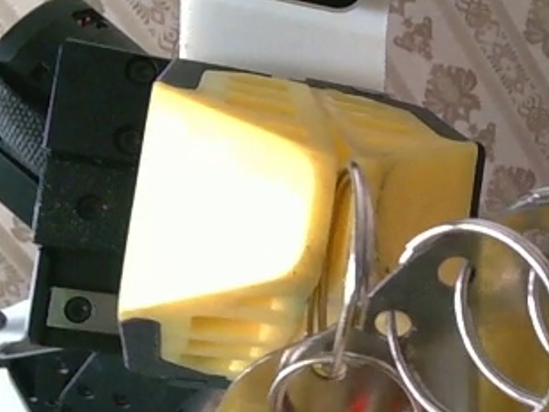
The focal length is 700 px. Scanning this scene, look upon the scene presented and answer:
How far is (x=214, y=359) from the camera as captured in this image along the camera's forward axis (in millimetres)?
109

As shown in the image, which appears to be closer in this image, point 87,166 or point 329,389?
point 329,389

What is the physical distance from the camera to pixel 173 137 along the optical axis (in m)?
0.096

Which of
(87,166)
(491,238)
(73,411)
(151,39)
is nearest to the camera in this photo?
(491,238)

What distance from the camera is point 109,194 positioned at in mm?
156

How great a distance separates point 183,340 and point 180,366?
0.012 meters

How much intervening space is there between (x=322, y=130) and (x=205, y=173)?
16mm

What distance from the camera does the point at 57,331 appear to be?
161 millimetres

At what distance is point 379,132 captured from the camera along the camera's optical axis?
99 millimetres

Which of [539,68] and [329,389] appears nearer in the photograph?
[329,389]

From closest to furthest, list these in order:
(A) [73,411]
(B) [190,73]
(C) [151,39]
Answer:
(B) [190,73] → (A) [73,411] → (C) [151,39]

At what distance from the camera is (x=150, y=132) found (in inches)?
3.93

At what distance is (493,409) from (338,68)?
0.098m

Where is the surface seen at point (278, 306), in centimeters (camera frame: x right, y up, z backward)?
(0.1, -1.2, -8.6)

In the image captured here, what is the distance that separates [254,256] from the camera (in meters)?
0.084

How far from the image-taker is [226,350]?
0.105 metres

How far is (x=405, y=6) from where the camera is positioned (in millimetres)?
741

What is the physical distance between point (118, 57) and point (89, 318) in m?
0.057

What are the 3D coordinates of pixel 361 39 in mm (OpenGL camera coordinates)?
(20, 38, -161)

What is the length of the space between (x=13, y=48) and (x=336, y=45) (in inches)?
4.36

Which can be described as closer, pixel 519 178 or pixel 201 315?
pixel 201 315

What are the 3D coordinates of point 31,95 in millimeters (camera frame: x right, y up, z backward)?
(-72, 33, -224)
